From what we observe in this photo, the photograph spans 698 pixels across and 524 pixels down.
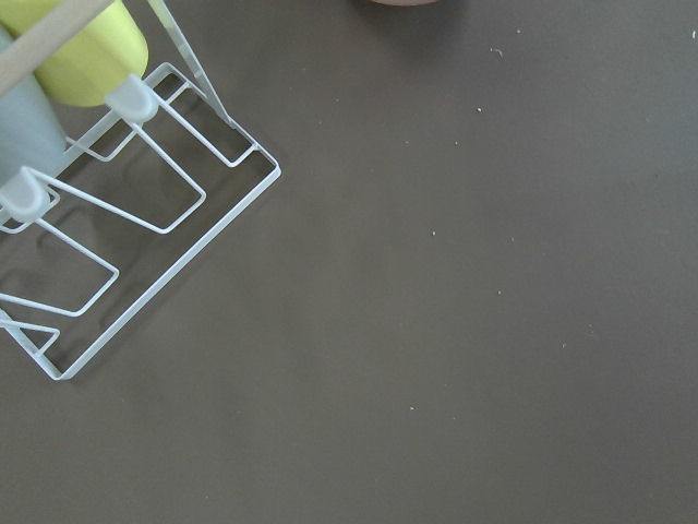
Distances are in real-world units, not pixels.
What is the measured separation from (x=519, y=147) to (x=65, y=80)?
0.320 m

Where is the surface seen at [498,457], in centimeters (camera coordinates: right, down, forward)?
(10.6, 13.6, 35.9)

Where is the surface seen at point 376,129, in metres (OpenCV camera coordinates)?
(0.022, -0.108, 0.406)

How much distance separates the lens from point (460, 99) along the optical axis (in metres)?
0.410

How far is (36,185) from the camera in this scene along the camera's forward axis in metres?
0.234

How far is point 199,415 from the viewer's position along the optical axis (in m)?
0.366

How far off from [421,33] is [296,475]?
1.181ft

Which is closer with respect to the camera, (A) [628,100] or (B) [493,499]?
(B) [493,499]

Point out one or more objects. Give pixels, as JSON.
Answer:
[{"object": "wire rack", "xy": [109, 252]}]

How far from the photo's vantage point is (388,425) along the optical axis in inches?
14.32

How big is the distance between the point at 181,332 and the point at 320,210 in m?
0.139

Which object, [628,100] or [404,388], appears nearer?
[404,388]

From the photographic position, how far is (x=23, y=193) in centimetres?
23.1

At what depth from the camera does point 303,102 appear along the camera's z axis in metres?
0.410

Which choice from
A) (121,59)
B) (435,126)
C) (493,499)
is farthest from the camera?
(435,126)

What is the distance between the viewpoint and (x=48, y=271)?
38.6 centimetres

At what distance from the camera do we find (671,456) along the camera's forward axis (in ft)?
1.174

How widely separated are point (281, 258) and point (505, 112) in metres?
0.213
